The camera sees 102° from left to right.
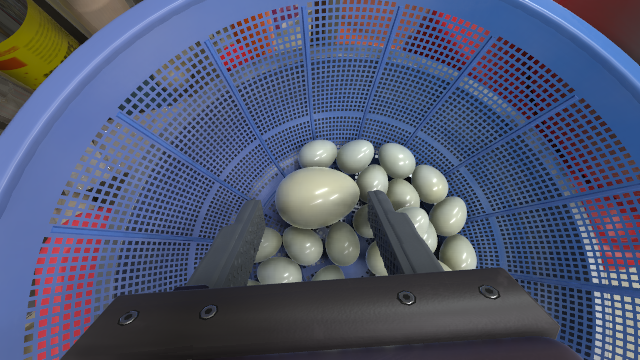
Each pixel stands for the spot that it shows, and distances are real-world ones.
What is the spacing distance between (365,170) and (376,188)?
0.016 meters

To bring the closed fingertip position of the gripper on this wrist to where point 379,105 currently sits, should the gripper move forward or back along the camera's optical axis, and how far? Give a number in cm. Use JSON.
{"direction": "forward", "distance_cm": 3.0}

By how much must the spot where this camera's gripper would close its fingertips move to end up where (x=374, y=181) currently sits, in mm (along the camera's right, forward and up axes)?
(40, 15, 17)

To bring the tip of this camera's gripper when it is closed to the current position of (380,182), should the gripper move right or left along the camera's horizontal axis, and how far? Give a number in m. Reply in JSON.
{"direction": "right", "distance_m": 0.044}

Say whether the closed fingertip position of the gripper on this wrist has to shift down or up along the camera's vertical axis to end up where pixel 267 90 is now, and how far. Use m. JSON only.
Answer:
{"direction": "up", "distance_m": 0.071}

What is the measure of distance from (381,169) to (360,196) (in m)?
0.024

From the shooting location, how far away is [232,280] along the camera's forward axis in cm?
10.4

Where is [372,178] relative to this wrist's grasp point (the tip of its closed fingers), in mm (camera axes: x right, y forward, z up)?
(39, 16, 19)

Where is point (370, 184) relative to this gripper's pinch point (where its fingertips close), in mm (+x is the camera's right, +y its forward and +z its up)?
(37, 15, 15)

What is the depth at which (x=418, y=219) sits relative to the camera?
15.6 centimetres

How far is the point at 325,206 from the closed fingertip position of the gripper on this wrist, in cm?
0.9

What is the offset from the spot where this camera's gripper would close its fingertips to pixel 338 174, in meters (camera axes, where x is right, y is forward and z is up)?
(0.015, 0.005, 0.022)

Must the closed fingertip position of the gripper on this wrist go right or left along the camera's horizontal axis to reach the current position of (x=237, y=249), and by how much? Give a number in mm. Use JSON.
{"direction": "left", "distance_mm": 33}

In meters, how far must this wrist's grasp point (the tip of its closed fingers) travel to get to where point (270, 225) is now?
0.049

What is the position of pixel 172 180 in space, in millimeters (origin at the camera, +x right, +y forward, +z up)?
(-84, 149, 0)

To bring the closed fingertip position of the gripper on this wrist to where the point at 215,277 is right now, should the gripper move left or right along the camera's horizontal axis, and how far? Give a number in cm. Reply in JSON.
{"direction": "left", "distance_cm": 3.6}

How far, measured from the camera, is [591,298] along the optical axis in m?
0.138

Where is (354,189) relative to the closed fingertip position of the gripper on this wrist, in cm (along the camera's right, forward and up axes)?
(2.5, 0.5, 1.2)

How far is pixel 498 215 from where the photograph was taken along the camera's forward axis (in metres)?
0.176

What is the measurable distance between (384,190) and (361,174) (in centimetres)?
1.9
